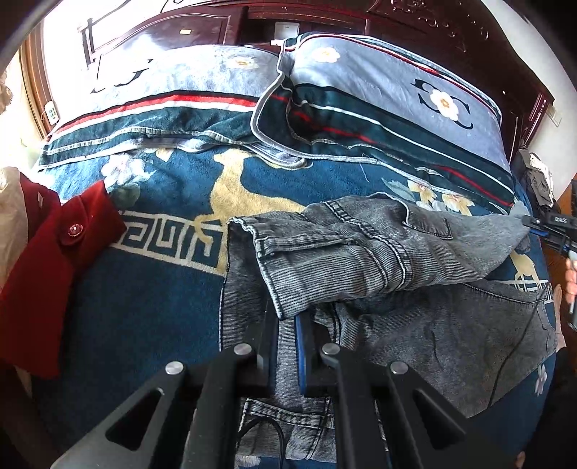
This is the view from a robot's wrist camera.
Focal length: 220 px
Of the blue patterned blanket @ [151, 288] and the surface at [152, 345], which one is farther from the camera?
the blue patterned blanket @ [151, 288]

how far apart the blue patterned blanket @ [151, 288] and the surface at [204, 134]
about 246 millimetres

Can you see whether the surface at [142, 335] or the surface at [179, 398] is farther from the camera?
the surface at [142, 335]

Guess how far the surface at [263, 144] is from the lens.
about 322 millimetres

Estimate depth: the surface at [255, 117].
about 285 millimetres

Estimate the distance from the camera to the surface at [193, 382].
about 62 millimetres

